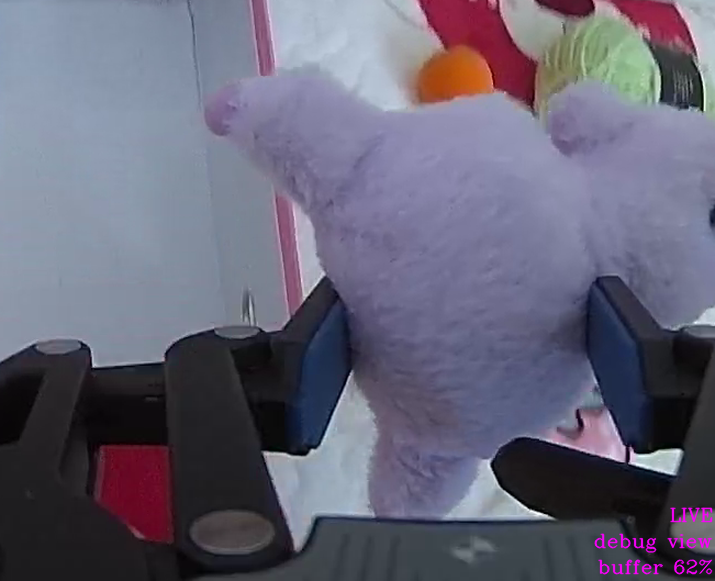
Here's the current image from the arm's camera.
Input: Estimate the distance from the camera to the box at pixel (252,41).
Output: 30.3 cm.
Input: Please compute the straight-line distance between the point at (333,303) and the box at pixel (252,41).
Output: 19.4 cm.
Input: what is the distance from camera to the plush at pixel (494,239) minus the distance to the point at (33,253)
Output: -20.7 cm.
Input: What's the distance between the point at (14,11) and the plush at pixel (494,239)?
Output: 32.0 cm.
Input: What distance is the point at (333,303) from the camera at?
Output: 13.8 cm.
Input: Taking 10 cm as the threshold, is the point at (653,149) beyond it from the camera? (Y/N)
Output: Y.
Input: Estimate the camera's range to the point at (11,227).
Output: 34.5 cm.
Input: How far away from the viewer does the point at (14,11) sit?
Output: 36.4 cm.
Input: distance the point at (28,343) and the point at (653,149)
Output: 27.4 cm.
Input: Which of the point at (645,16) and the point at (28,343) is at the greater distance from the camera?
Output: The point at (645,16).
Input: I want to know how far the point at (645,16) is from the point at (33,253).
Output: 42.9 cm.
